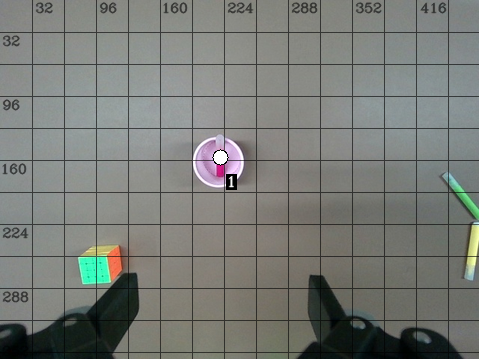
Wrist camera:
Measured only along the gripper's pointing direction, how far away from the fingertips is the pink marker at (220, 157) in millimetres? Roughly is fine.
approximately 386 millimetres
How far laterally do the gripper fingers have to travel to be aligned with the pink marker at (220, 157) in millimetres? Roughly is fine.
left 30 millimetres
